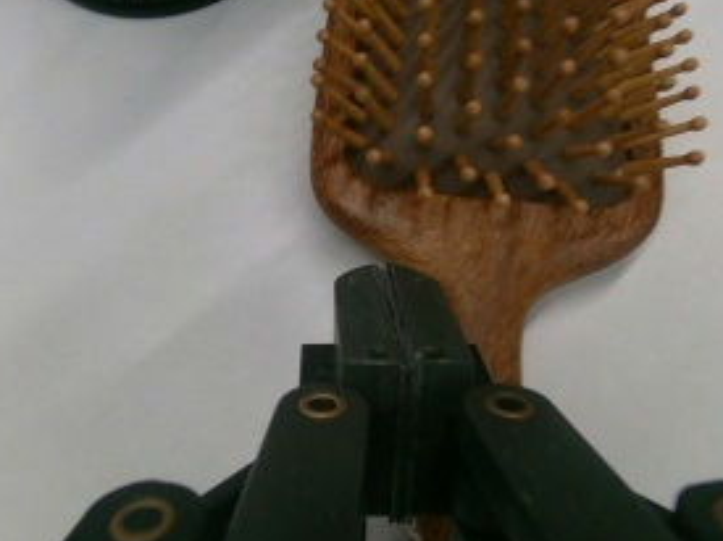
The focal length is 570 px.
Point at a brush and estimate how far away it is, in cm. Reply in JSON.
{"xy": [503, 72], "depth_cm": 11.0}
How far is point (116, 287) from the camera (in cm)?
13.9
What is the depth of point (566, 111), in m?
0.114
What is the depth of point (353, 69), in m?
0.114
